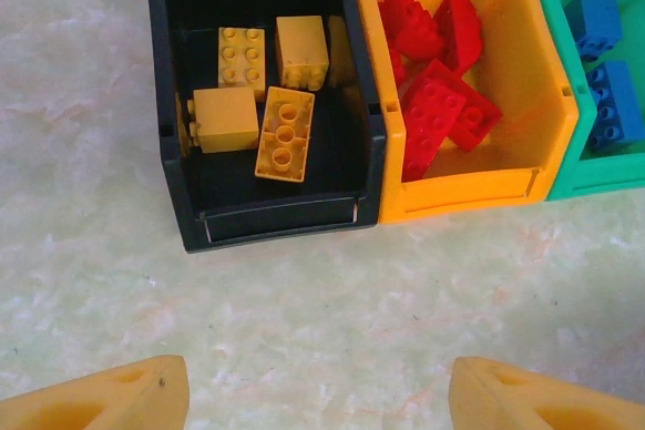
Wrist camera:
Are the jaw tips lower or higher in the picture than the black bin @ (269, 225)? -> Lower
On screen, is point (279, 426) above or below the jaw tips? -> Below
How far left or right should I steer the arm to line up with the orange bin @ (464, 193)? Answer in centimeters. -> 9.3 centimeters right
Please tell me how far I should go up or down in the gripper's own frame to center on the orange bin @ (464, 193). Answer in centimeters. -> 5.3 centimeters down
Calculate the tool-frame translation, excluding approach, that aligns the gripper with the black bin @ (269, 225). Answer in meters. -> 0.031 meters left, 0.062 meters down
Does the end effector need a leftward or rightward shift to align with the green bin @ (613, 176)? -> Right
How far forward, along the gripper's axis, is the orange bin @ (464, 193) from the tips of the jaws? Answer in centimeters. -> 18.6 centimeters
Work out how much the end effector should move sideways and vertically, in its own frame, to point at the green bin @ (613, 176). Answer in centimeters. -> 20.5 centimeters right, 5.2 centimeters down
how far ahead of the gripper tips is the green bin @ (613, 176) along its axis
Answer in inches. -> 8.4 inches
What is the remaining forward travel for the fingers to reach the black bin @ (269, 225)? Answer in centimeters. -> 15.8 centimeters
